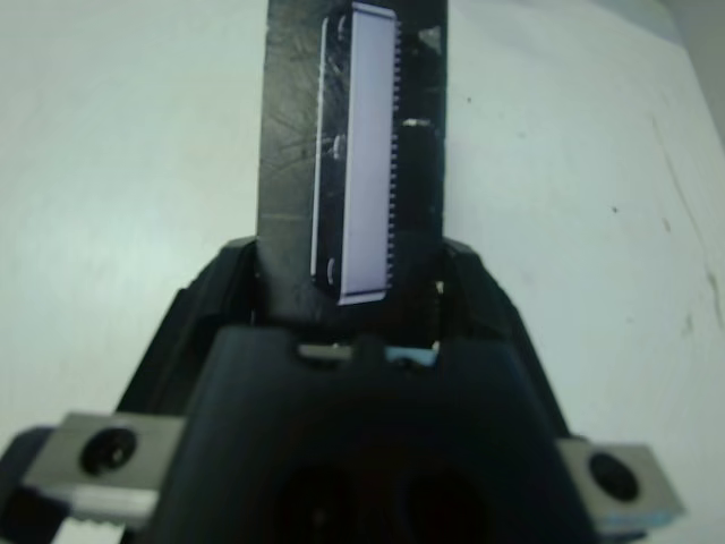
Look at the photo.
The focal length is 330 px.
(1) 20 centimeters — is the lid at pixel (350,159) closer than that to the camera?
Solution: Yes
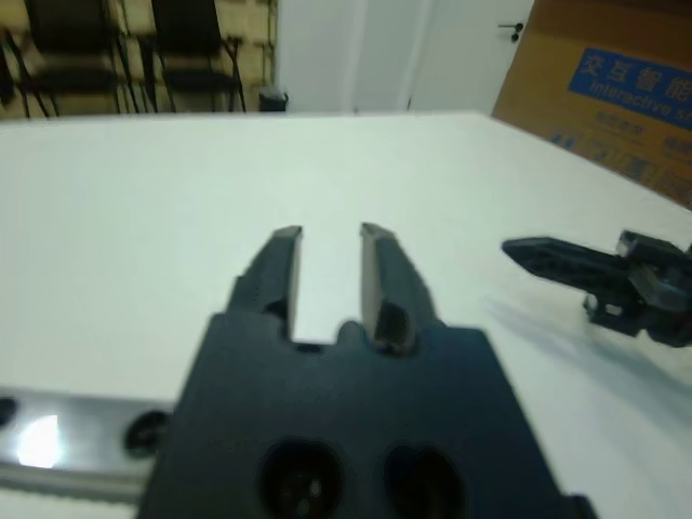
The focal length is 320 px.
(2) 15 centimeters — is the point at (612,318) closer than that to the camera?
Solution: No
